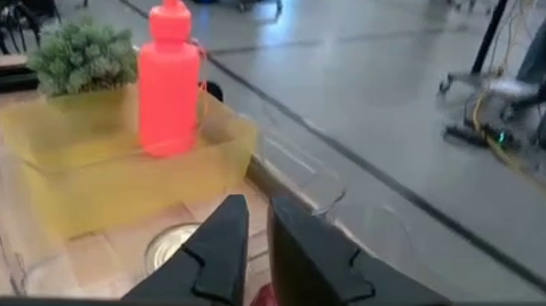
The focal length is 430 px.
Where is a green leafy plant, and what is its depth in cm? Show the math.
Pixel: (84, 57)
Edge pixels: (27, 64), (132, 49)
Size in the image = √((132 - 27)² + (64 - 49)²) = 106 px
Real size ≈ 13.2 cm
Depth = focal length × real size / size in the image = 430 × 13.2 / 106 = 53.5 cm
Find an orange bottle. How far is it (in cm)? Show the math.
Pixel: (169, 56)
Edge pixels: (139, 75), (197, 75)
Size in the image = 197 - 139 = 58 px
Real size ≈ 6.9 cm
Depth = focal length × real size / size in the image = 430 × 6.9 / 58 = 51.2 cm
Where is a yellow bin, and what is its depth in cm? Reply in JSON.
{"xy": [99, 184], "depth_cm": 40.4}
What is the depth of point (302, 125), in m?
2.597
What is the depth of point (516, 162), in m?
2.395
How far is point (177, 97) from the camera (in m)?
0.516
